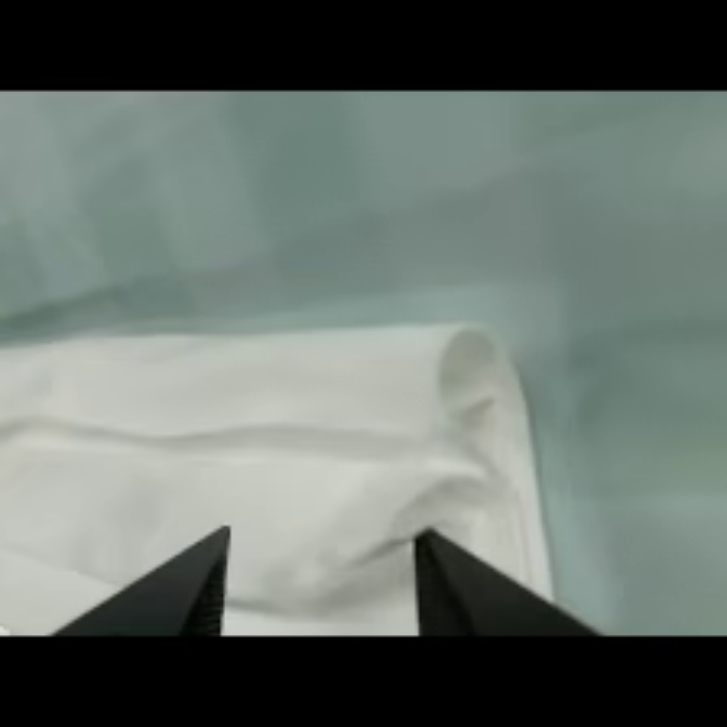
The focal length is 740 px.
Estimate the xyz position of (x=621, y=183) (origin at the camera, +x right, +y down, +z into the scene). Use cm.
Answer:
(6.2, -4.5, 15.2)

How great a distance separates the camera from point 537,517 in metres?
0.191

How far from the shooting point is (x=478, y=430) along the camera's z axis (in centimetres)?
19.3

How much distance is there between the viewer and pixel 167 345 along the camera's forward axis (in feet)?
0.859

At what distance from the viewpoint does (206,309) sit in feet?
0.804

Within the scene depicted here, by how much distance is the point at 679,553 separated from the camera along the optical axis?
17.3 centimetres

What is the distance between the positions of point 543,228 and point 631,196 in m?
0.019

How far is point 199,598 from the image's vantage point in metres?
0.159

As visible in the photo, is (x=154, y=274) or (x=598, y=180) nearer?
(x=598, y=180)

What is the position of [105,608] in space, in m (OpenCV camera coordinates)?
(-0.040, 0.039, 0.141)

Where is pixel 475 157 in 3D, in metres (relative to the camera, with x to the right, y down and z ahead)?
(0.036, -0.056, 0.169)

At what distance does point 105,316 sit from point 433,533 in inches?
6.22

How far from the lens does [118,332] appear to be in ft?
0.923

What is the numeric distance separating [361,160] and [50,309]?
0.168 m

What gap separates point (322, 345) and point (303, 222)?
36mm

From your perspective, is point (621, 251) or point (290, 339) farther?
point (290, 339)

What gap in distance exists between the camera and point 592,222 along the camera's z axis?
6.24 inches

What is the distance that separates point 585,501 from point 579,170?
0.079 m

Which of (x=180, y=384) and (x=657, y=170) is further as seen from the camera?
(x=180, y=384)

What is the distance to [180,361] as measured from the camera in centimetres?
26.0

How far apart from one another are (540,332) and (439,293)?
2.7cm
